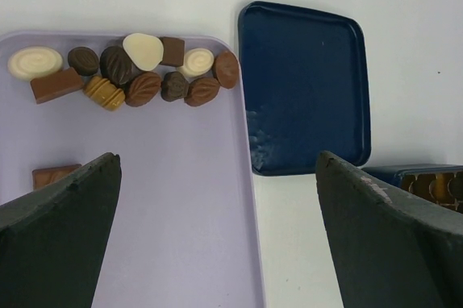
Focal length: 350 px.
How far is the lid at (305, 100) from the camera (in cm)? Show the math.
True span: about 19.2 cm
Opposite edges: (298, 7), (312, 173)
Span in pixels = sqrt((312 - 298)^2 + (173 - 7)^2) = 167 px
Distance from the camera = focal length * true span / span in pixels = 350 * 19.2 / 167 = 40.2 cm
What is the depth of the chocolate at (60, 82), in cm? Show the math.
True span: about 3.5 cm
Opposite edges: (33, 92), (80, 76)
Span in pixels = sqrt((80 - 33)^2 + (92 - 76)^2) = 50 px
Distance from the camera = focal length * true span / span in pixels = 350 * 3.5 / 50 = 24.5 cm
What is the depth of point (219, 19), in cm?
35.6
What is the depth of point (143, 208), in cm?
30.2
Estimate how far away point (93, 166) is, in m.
0.12
